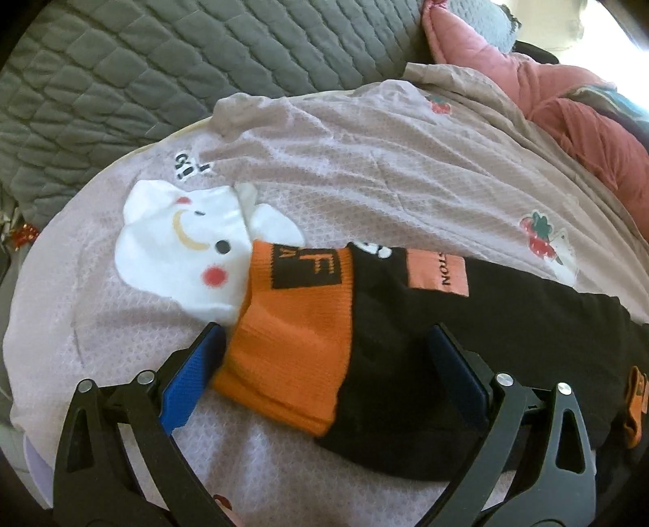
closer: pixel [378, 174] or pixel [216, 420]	Pixel [216, 420]
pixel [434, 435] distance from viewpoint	80 mm
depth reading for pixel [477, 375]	67 mm
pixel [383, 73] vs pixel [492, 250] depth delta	239 mm
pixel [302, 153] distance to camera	191 mm
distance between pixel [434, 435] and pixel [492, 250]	135 mm
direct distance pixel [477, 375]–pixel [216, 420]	99 mm
